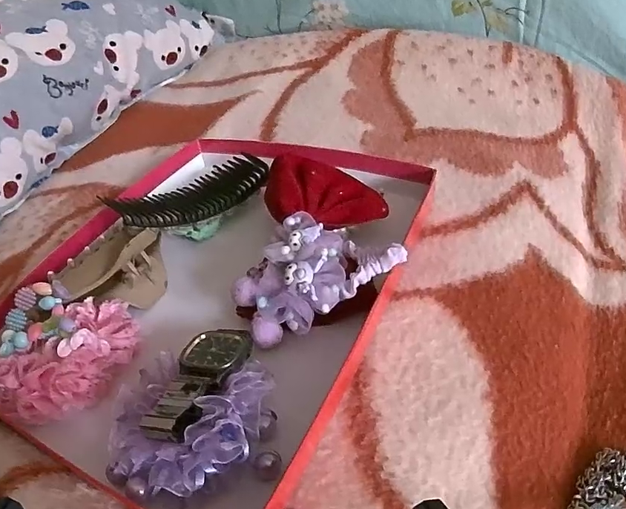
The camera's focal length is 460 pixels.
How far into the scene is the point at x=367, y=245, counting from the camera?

291mm

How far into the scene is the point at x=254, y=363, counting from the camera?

207mm

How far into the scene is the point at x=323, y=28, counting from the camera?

545mm

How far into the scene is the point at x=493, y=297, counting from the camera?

260mm

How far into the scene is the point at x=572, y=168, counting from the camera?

373mm

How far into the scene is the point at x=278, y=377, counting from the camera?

217mm

